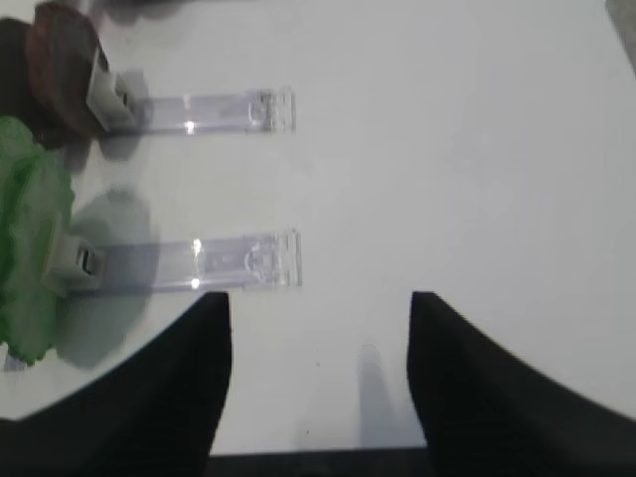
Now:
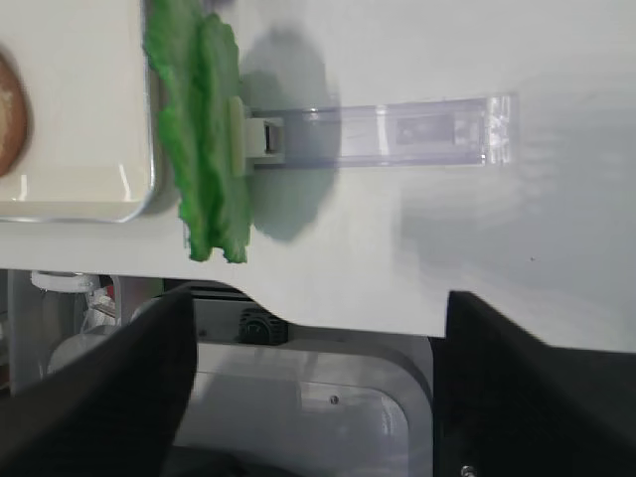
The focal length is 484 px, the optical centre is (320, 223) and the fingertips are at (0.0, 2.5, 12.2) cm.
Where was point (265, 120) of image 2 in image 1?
[84, 242]
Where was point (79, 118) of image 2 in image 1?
out of view
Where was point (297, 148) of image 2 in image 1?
[115, 276]
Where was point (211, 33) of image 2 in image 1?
[43, 163]
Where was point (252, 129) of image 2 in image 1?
[67, 243]
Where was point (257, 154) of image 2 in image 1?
[70, 267]
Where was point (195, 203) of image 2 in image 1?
out of view
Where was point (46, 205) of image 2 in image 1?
out of view
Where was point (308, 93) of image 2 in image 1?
[133, 236]
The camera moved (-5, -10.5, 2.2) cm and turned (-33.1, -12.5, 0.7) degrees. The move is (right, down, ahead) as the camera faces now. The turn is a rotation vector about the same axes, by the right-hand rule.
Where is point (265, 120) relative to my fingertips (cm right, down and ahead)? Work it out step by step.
Match in image 1: (84, 242)
Lens distortion: small
With the camera's turn undone = (84, 242) rotated by (33.1, 12.5, -0.7) degrees = (179, -53)
Shift in y = -53 − 120 = -173 px
Pixels from centre = -53 − 223 = -276 px
Depth = (focal length × move down − pixels from centre × move ahead) / shift = (484 × (-10.5) − (-276) × 2.2) / (-173) = (-5082 − (-607.2)) / (-173) = -4474.8 / (-173) = 25.9 cm
Right of the camera = (x − centre x) × depth / focal length = (265 − 320) × 25.9 / 484 = -2.9 cm
Down from the camera = (y − centre y) × depth / focal length = (120 − 223) × 25.9 / 484 = -5.5 cm
Offset = (right, down, depth) − fingertips = (-2.9, -5.5, 25.9) − (0.0, 2.5, 12.2) = (-2.9, -8.0, 13.7) cm
Between the fingers? no
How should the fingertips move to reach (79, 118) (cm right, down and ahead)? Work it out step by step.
Match in image 1: out of view, so can't triangulate
Depth by eye ≈ 31.2 cm
Right of the camera ≈ -15.4 cm
Down from the camera ≈ -6.7 cm
Offset = (right, down, depth) − fingertips = (-15.4, -6.7, 31.2) − (0.0, 2.5, 12.2) = (-15.4, -9.2, 19.0) cm
Between the fingers? no
